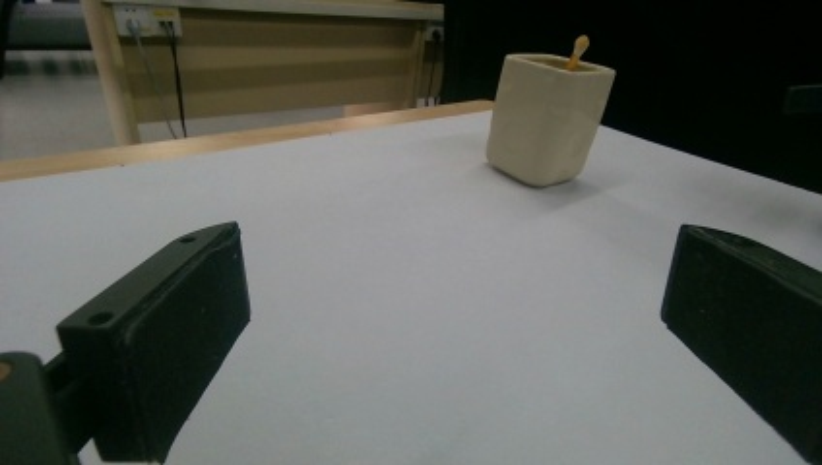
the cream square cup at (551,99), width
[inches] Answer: 3.9 in
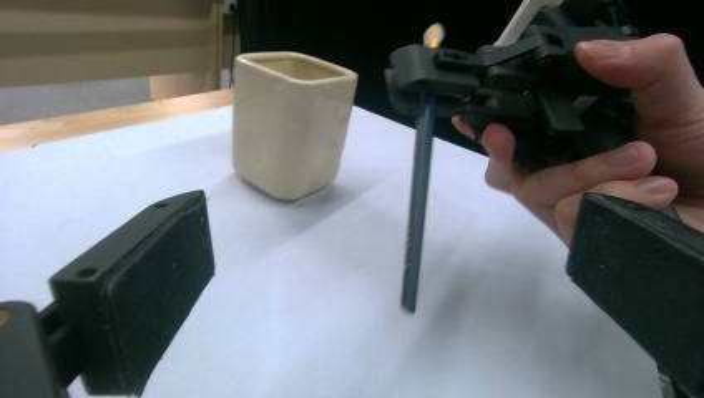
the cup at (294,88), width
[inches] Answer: 3.8 in
